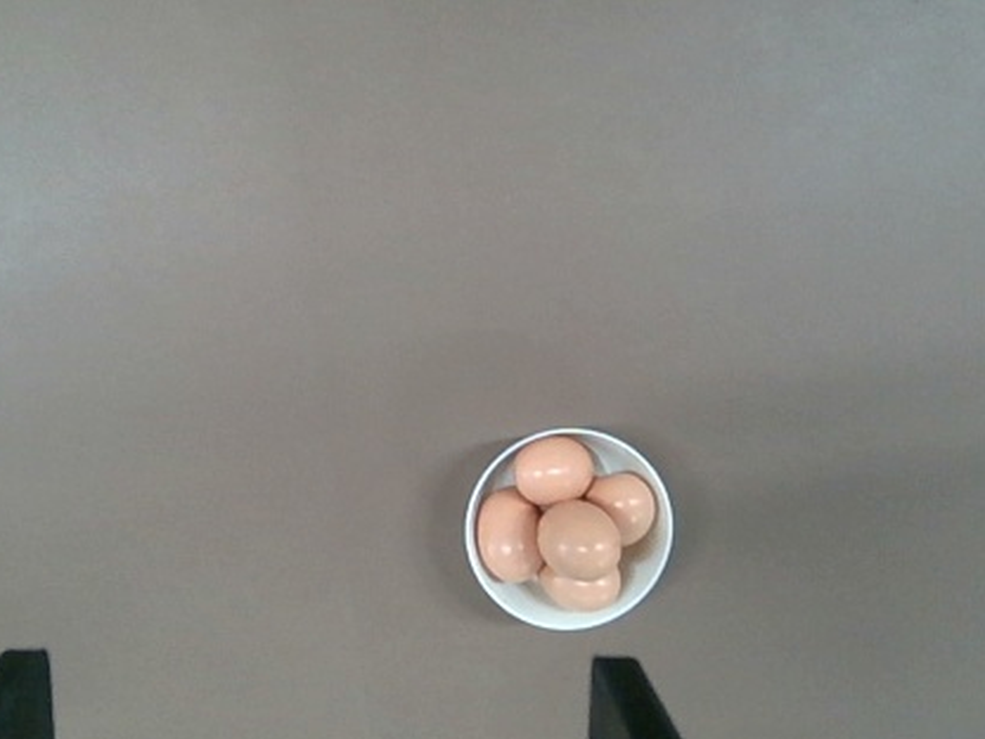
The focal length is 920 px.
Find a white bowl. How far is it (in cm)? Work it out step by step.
Pixel: (645, 562)
Edges: (465, 529), (673, 529)
Apparent size = 673 − 465 = 208 px
Actual size ≈ 12.1 cm
Depth = focal length × actual size / apparent size = 920 × 12.1 / 208 = 53.5 cm
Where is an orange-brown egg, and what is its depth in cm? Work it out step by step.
Pixel: (507, 517)
Edges: (506, 489), (510, 581)
Apparent size = √((510 − 506)² + (581 − 489)²) = 92 px
Actual size ≈ 5.2 cm
Depth = focal length × actual size / apparent size = 920 × 5.2 / 92 = 52.0 cm
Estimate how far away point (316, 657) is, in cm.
58.3
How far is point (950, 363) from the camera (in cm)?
55.7
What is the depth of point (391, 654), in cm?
58.2
